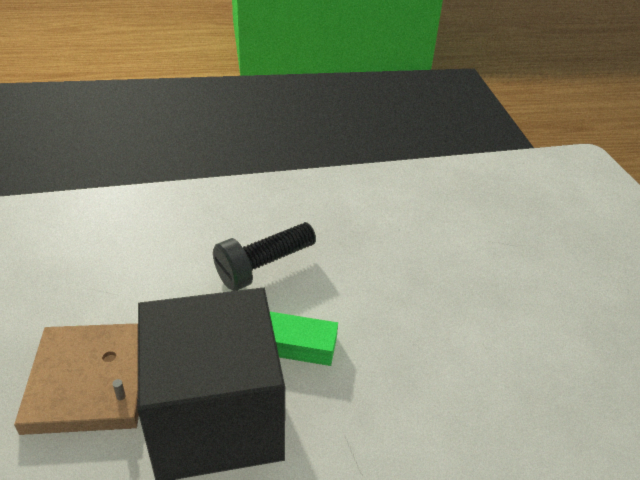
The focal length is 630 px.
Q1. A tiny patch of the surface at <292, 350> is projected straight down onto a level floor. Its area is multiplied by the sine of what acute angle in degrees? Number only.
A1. 1

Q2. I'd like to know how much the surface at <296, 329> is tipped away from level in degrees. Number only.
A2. 0

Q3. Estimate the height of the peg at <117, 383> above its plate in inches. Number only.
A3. 0.4

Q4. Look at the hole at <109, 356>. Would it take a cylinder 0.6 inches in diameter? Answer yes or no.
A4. no

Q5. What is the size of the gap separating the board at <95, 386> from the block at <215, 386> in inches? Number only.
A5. 0.2

